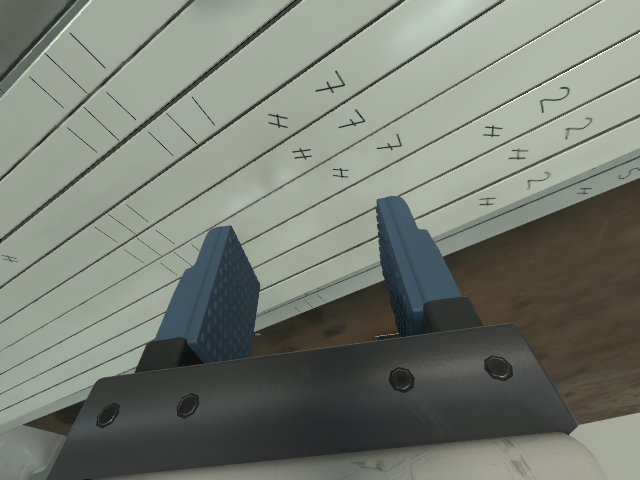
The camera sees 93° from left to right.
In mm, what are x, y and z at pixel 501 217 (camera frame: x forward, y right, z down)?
(231, 137, -17)

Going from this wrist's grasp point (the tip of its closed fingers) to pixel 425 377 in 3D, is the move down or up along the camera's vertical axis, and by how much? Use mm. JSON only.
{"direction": "down", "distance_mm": 23}

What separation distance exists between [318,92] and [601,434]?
1114 mm

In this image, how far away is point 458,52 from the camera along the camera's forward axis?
0.123m

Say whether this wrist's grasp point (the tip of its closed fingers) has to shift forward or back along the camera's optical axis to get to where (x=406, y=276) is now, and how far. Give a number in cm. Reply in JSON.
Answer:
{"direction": "back", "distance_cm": 4.6}

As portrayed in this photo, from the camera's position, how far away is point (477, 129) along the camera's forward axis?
14.5 cm

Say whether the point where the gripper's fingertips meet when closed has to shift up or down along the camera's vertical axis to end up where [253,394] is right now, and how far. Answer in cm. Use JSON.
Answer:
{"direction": "down", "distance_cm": 2.8}

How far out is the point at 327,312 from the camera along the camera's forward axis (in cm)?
36.8

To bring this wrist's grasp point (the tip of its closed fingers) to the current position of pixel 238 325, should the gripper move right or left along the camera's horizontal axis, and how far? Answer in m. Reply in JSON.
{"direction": "left", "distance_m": 0.026}

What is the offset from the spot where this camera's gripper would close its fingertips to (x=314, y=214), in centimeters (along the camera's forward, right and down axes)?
(4.2, 0.0, -1.7)

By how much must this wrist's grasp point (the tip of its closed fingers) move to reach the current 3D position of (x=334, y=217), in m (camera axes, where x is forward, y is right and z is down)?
(0.044, 0.012, -0.016)

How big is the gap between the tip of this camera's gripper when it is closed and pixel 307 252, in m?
0.062

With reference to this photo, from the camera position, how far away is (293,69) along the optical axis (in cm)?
12.5

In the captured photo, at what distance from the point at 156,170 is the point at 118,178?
0.021 m

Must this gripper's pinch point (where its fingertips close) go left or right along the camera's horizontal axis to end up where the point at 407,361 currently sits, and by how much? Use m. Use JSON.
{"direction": "right", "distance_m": 0.021}

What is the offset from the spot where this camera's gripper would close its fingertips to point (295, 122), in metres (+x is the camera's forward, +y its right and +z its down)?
(0.008, -0.008, -0.056)

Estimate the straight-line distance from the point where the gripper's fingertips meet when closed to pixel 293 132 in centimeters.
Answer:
5.5

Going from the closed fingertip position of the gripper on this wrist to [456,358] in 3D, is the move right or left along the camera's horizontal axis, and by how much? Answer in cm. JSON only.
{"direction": "right", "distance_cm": 3.0}

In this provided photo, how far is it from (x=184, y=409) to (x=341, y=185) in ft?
0.409

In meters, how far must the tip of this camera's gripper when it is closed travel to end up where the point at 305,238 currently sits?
0.054
